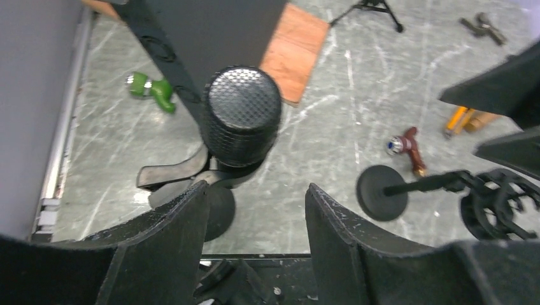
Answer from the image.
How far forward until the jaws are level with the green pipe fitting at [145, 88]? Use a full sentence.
The forward distance from the fingertips along the gripper's axis to the green pipe fitting at [145, 88] is 0.292 meters.

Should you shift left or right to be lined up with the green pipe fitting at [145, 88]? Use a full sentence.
The green pipe fitting at [145, 88] lies to the gripper's left.

